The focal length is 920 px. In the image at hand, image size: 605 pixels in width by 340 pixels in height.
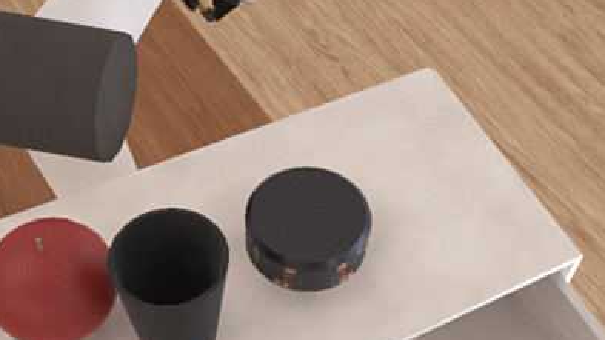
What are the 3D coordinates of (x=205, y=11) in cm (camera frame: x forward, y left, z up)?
(122.8, 12.7, 20.9)

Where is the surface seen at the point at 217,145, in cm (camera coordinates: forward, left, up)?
(69.2, 6.3, 1.8)

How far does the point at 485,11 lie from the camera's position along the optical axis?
2.356 meters

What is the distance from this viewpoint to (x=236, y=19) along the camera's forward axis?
2.292 meters

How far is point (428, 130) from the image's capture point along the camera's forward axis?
71.1cm

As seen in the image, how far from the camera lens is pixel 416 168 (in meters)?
0.688

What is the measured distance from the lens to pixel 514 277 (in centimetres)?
63.3

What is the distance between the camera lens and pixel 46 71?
0.655m

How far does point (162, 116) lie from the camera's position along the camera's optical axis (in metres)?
1.276

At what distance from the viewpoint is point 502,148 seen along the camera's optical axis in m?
2.081

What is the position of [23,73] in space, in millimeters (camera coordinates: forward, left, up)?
(655, 195, 68)

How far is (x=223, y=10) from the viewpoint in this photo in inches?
47.22
